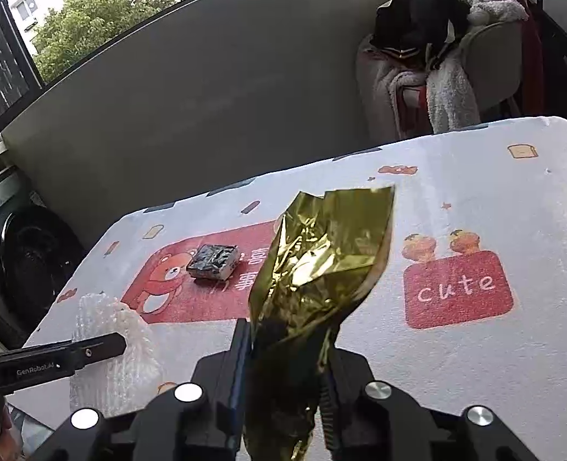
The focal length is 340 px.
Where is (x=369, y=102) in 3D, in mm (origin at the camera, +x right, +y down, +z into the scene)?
(314, -471, 1153)

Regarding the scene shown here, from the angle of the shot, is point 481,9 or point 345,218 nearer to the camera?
point 345,218

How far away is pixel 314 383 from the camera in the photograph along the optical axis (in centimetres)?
9.0

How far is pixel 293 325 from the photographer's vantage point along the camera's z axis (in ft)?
0.299

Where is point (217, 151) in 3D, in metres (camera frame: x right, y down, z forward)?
(-0.247, -0.301, 1.242)

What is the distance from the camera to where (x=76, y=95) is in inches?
38.88

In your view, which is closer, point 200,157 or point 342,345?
point 342,345

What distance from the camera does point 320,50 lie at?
1.137 meters

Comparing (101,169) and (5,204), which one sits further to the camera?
(101,169)

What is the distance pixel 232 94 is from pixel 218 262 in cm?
92.4

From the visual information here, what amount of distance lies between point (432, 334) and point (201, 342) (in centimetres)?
22.5

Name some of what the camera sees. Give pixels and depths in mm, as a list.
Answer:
- gold foil bag (319,266): 93 mm

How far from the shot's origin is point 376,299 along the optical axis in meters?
0.288

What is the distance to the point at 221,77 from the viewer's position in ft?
3.649

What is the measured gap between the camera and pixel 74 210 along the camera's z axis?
116.8cm

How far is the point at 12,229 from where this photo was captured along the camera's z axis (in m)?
0.817

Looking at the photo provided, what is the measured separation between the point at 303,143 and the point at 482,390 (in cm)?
121.4

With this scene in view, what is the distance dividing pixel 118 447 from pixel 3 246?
1.040m
